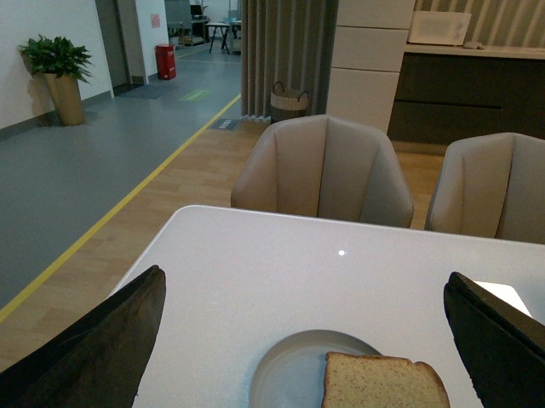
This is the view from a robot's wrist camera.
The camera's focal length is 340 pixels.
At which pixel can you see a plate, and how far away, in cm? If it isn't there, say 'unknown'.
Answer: 285,374, 45 cm
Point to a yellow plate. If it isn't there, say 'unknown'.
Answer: unknown
